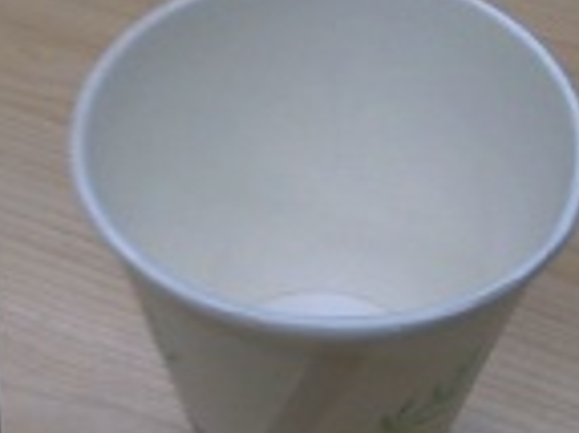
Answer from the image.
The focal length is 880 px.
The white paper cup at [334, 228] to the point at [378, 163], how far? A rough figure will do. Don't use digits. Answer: Two centimetres
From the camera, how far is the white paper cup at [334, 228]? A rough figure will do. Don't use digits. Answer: Seventeen centimetres
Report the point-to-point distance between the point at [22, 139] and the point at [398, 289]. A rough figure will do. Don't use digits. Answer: Twelve centimetres
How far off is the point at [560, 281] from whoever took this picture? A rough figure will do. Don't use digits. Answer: Twenty centimetres
